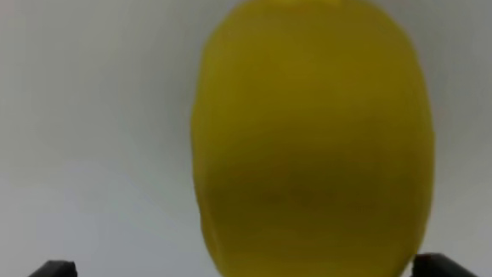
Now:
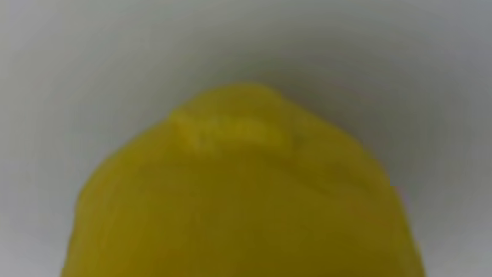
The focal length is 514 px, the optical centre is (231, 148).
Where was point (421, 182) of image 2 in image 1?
[437, 94]
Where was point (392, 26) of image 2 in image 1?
out of view
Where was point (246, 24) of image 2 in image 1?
out of view
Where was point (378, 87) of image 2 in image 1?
[396, 14]
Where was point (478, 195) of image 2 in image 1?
[485, 103]
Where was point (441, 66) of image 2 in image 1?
out of view
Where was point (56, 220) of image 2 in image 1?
[144, 143]
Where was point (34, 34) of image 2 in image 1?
out of view
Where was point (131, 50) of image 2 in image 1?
out of view
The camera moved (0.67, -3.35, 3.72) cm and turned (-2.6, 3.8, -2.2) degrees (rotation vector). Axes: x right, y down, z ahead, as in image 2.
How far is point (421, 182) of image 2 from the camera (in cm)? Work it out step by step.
Match in image 1: (437, 94)
Lens distortion: small
With the camera's turn undone = (437, 94) rotated by (2.6, -3.8, 2.2) degrees = (402, 79)
Shift in y = 79 − 182 = -103 px
Pixels from centre = 79 − 148 = -69 px
Depth = (focal length × move down − pixels from centre × move ahead) ÷ shift = (514 × (-3.35) − (-69) × 3.72) ÷ (-103) = (-1721.9 − (-256.68)) ÷ (-103) = -1465.22 ÷ (-103) = 14.2 cm
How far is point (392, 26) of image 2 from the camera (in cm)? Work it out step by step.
Match in image 1: out of view, so can't triangulate
Depth ≈ 12.5 cm
